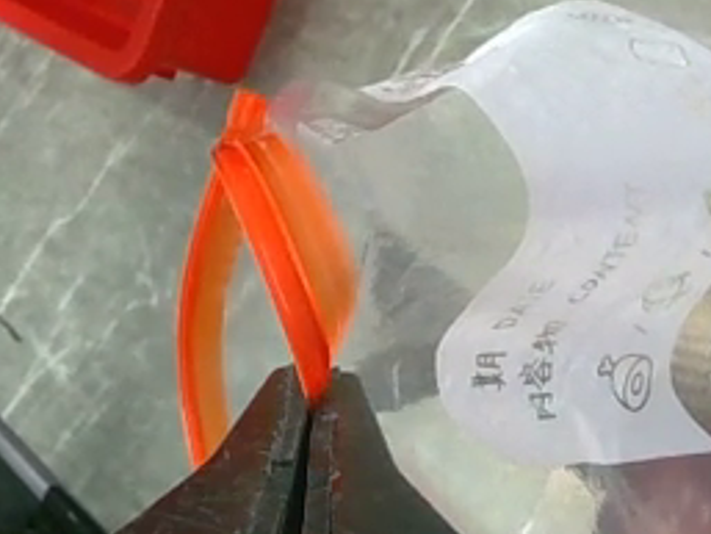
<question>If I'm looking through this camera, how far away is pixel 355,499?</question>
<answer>It's about 3.8 inches away.</answer>
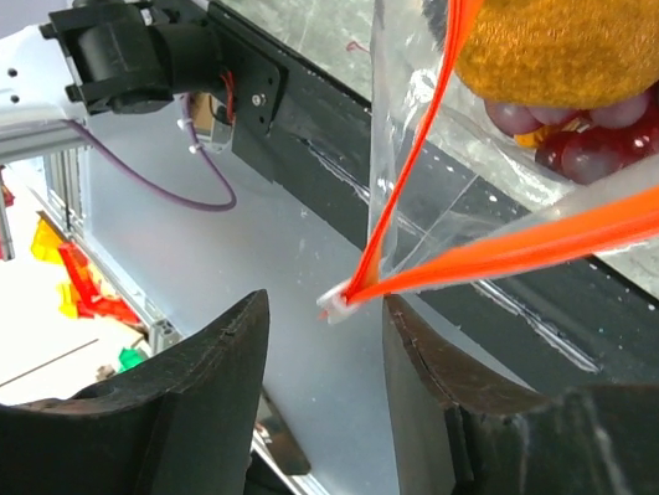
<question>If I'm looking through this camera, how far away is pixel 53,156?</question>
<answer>It's about 34.3 inches away.</answer>
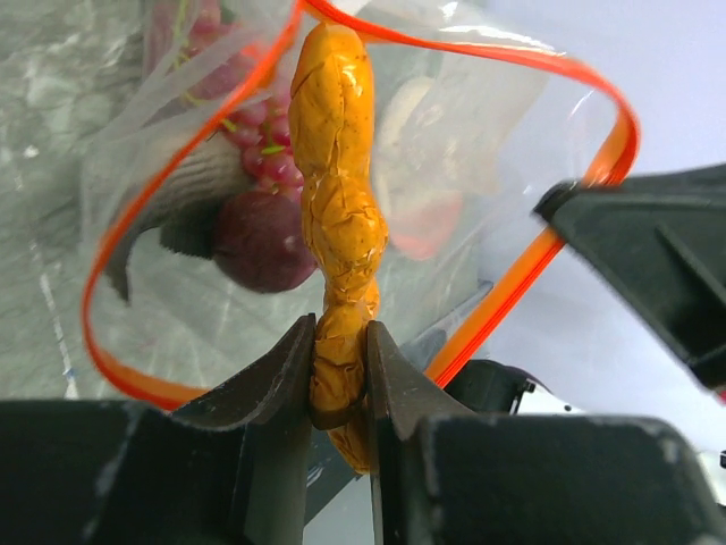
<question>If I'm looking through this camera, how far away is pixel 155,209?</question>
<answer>It's about 11.2 inches away.</answer>
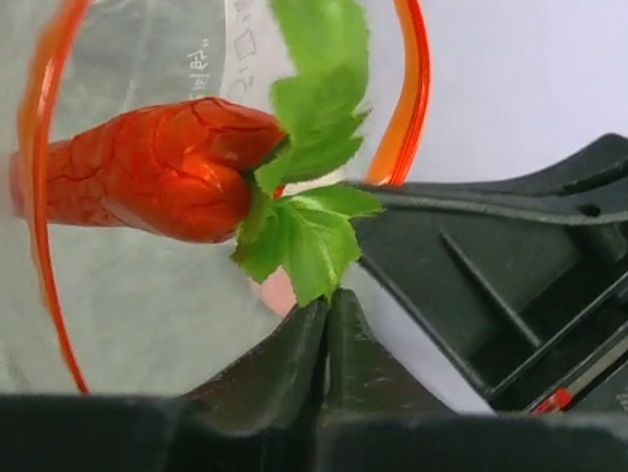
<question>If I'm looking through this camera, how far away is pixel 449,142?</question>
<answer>It's about 31.4 inches away.</answer>
